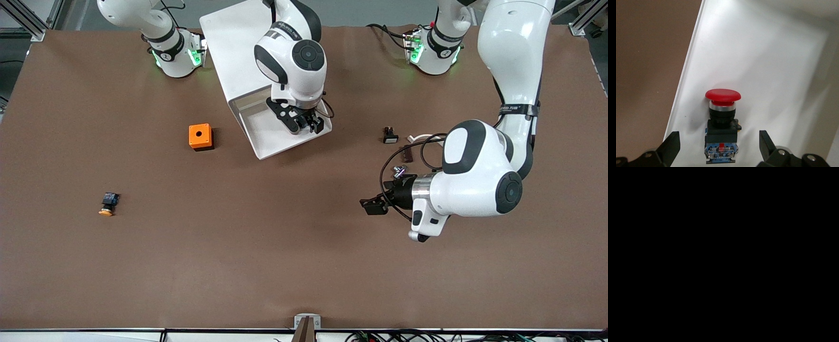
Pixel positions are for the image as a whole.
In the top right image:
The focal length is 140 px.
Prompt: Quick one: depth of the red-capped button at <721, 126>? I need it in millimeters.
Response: 140 millimeters from the camera.

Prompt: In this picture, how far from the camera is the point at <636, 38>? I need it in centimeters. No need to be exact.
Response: About 28 centimeters.

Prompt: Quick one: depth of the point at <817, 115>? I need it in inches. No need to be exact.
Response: It's roughly 7 inches from the lens.

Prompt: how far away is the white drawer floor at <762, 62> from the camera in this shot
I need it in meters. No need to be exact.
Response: About 0.17 meters.

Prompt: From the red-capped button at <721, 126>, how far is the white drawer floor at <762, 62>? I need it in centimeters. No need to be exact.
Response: About 9 centimeters.

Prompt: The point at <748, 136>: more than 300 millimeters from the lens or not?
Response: no

